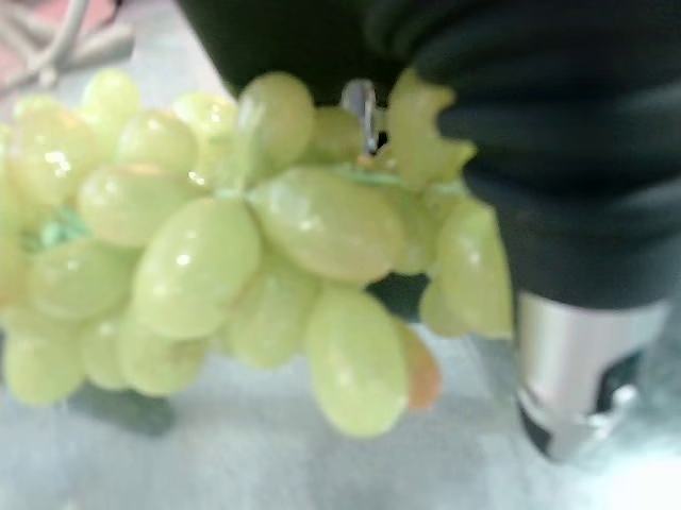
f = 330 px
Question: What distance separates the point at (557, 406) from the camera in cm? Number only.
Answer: 6.4

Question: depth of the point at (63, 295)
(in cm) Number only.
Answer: 7.9

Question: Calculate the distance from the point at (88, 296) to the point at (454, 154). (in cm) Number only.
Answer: 9.1

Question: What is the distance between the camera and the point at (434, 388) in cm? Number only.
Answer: 8.8

